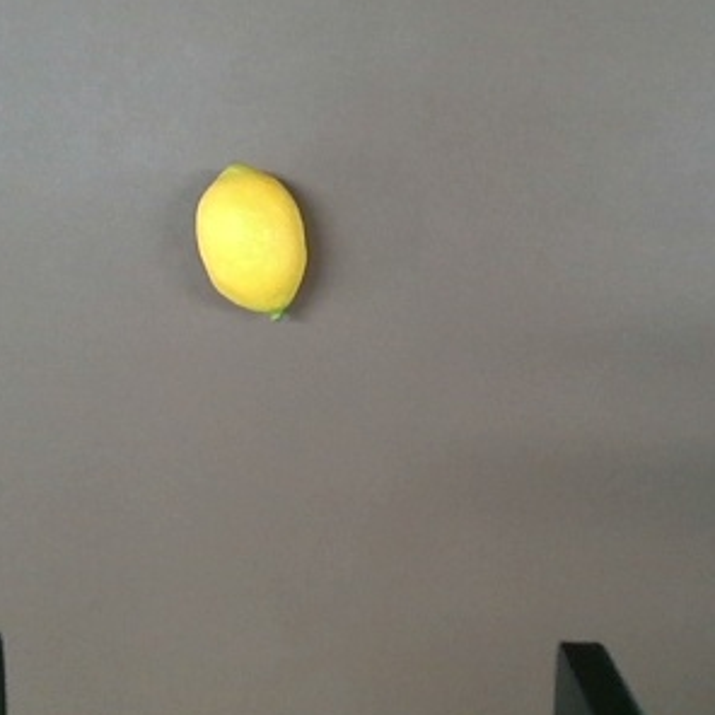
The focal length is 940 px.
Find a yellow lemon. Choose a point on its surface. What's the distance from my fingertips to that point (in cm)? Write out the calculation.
Where the fingertips would meet: at (282, 688), depth ≈ 16.4 cm
Yellow lemon: at (252, 242), depth ≈ 53.9 cm
Ahead = object depth - fingertip depth = 53.9 - 16.4 = 37.5 cm
Right of the fingertips ≈ -4.0 cm
Down from the fingertips ≈ -11.5 cm
Total distance = √(ahead² + right² + down²) = √(37.5² + (-4.0)² + (-11.5)²) = 39.4 cm
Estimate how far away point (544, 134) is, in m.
0.574
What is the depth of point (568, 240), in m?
0.582
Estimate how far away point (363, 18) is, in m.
0.568
